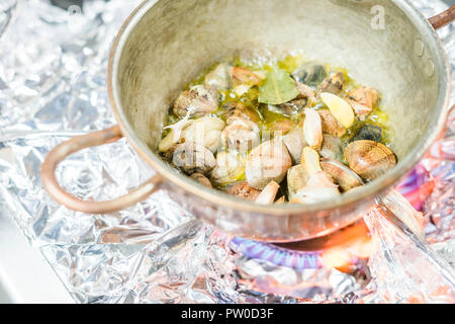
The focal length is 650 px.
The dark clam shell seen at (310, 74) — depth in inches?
Estimated at 22.5 inches.
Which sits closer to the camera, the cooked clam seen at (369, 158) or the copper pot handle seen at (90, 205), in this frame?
That would be the copper pot handle.
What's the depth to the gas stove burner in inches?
It's roughly 20.4 inches from the lens.
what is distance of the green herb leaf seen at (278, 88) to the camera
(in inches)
Close to 22.0 inches.
